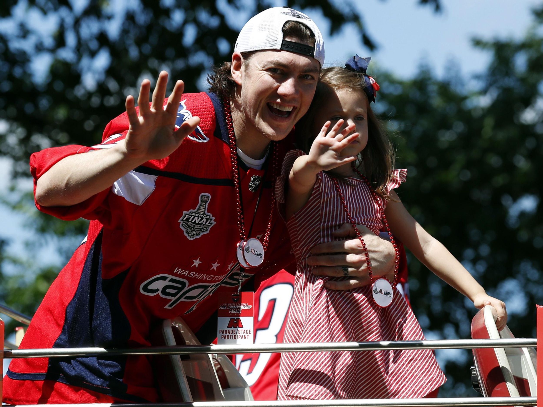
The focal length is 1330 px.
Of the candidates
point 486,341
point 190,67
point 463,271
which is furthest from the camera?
point 190,67

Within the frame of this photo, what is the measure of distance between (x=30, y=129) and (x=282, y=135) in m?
10.2

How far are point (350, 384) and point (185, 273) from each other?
74cm

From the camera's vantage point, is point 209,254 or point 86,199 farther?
point 209,254

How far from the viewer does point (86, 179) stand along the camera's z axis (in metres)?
3.77

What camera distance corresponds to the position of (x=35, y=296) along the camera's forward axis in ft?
65.9

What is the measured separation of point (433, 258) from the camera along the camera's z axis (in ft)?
18.0

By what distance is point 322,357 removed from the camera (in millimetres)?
4750

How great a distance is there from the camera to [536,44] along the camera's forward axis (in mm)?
24562

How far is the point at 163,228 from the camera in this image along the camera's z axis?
4.51 m

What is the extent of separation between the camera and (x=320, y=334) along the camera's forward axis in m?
4.81

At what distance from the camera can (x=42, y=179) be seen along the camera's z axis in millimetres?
3951

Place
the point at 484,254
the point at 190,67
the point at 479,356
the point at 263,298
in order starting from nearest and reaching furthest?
the point at 479,356 < the point at 263,298 < the point at 190,67 < the point at 484,254

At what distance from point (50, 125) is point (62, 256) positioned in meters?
7.60

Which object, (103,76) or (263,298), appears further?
(103,76)

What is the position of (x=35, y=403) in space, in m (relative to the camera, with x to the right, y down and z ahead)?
(-0.80, 0.68, 4.52)

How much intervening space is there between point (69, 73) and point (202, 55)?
1535mm

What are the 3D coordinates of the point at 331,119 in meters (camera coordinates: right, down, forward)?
(0.24, -0.34, 5.38)

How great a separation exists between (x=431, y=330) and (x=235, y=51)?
20.5 m

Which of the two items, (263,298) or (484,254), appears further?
(484,254)

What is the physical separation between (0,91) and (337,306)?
9.90 metres

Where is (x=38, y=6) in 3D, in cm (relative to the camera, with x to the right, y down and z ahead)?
(-231, -196, 1315)

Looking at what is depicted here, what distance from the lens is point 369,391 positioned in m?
4.93
